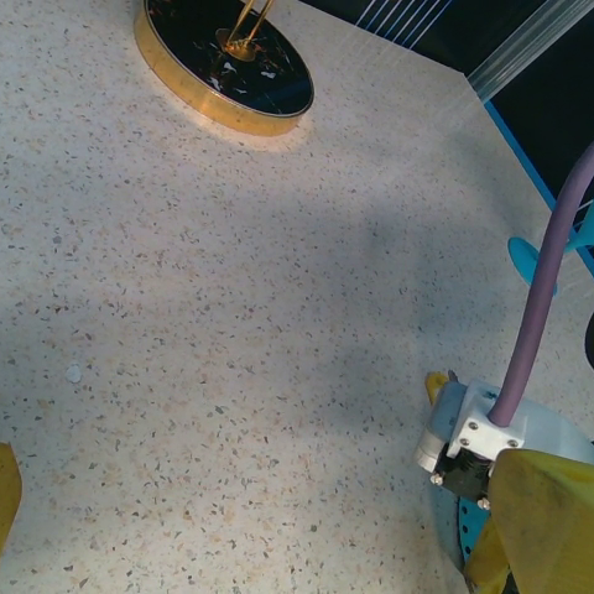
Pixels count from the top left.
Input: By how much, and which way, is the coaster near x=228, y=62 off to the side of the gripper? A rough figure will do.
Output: left: 0.02 meters
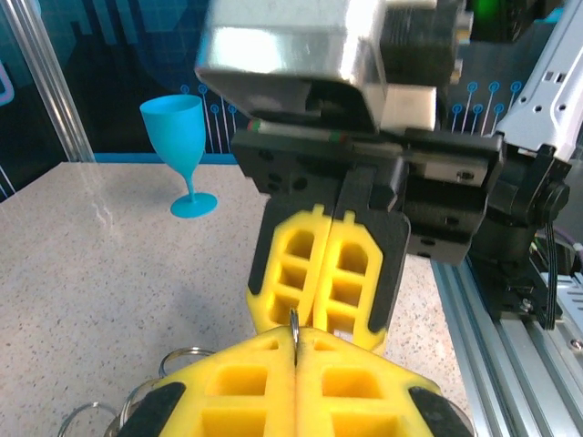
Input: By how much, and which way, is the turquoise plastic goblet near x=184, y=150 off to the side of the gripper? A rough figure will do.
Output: left: 0.16 meters
